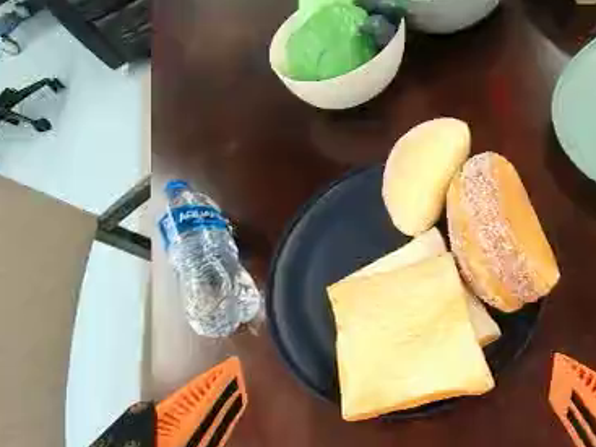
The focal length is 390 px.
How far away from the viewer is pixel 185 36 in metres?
0.77

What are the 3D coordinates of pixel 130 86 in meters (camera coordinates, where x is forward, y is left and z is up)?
(2.466, 0.858, 0.716)

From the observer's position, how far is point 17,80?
3.18 meters

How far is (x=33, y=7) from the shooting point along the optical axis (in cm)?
378.5

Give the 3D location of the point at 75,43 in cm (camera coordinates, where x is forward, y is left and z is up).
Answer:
(313.5, 141.3, 116.7)

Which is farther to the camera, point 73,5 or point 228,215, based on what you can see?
point 73,5

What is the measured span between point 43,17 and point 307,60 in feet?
13.09

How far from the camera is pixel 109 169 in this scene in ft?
6.92

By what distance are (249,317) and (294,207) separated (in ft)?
0.44

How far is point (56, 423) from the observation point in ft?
2.03

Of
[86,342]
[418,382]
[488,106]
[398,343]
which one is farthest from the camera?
[86,342]

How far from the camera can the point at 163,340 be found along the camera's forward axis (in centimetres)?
42.5

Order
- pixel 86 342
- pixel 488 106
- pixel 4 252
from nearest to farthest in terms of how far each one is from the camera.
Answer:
pixel 488 106, pixel 4 252, pixel 86 342

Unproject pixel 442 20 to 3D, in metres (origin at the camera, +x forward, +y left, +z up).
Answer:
(0.464, -0.172, 0.243)

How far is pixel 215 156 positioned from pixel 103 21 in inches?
84.86

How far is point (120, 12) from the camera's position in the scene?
231.3cm

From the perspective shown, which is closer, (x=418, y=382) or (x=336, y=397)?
(x=418, y=382)

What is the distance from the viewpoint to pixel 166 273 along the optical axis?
0.47m

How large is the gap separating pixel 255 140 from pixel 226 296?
0.24 meters

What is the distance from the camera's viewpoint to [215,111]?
0.61 metres

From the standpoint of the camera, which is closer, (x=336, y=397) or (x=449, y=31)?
(x=336, y=397)

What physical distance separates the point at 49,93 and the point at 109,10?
2.732 ft

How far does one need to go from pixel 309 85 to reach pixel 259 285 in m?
0.23
